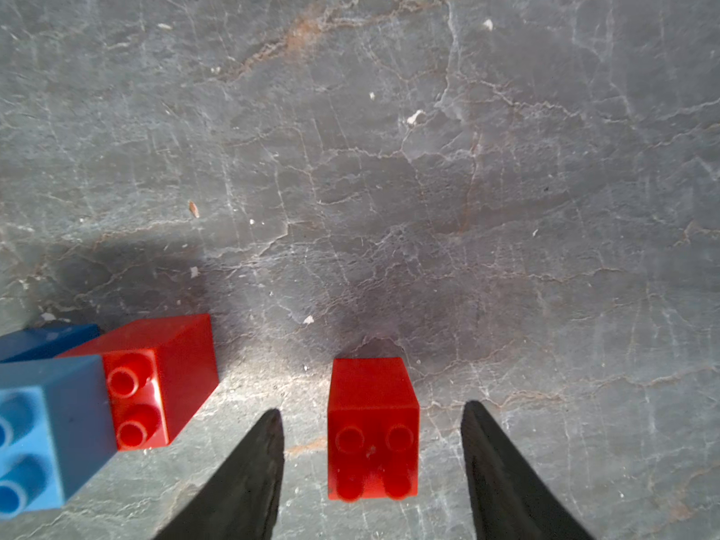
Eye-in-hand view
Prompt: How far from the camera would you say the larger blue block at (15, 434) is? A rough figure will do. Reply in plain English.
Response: From the viewpoint of this photo, the larger blue block at (15, 434) is 3 inches away.

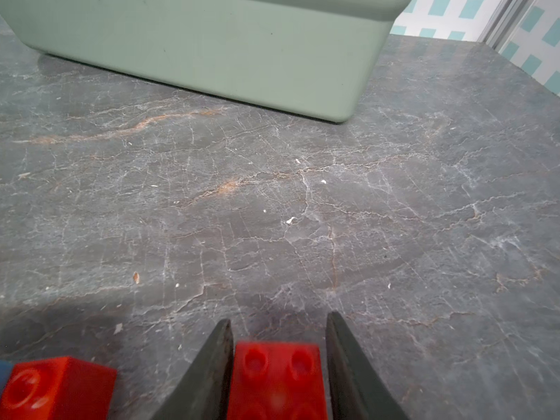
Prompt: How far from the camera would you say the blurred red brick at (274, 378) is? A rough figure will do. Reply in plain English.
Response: From the viewpoint of this photo, the blurred red brick at (274, 378) is 3 inches away.

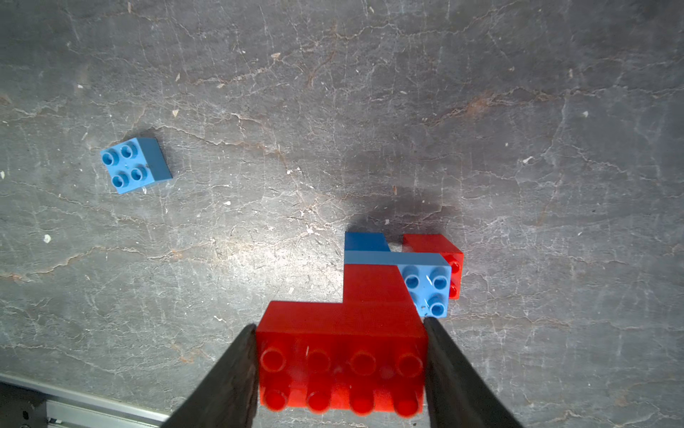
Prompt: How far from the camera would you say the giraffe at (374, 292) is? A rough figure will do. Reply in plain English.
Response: From the viewpoint of this photo, the giraffe at (374, 292) is 4 inches away.

